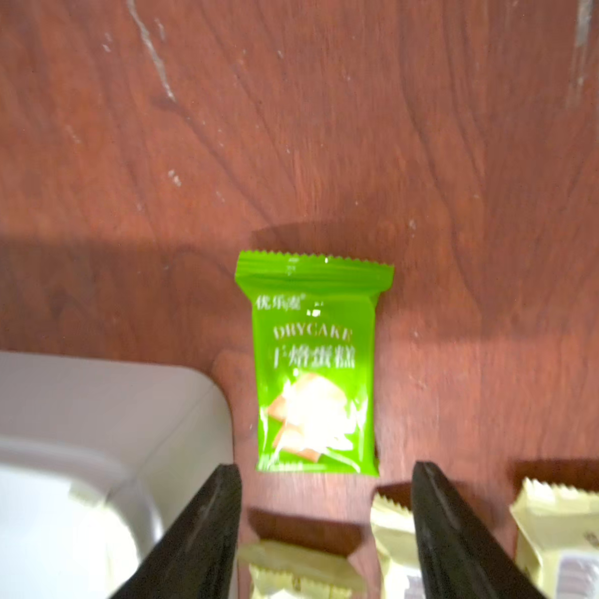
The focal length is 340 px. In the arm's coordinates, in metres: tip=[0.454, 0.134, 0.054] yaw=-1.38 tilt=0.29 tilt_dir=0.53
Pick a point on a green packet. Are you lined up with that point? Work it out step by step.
Green packet: pixel (314, 362)
Where the gripper would land: (341, 429)
Offset right in the image ≈ -0.010 m
Offset up in the image ≈ 0.024 m
Image right, in the arm's axes = (cos(yaw), sin(yaw)) = (cos(-1.38), sin(-1.38)) = (0.190, -0.982)
Image up, in the arm's axes = (-sin(yaw), cos(yaw)) = (0.982, 0.190)
Move = offset right × image right + offset up × image up = -0.010 × (0.190, -0.982) + 0.024 × (0.982, 0.190) = (0.022, 0.014) m
Target = tip + move = (0.454, 0.134) + (0.022, 0.014) = (0.476, 0.148) m
Length of the move = √(0.022² + 0.014²) = 0.026 m
Lined up (within 0.02 m)? 0.026 ≥ 0.02, so no
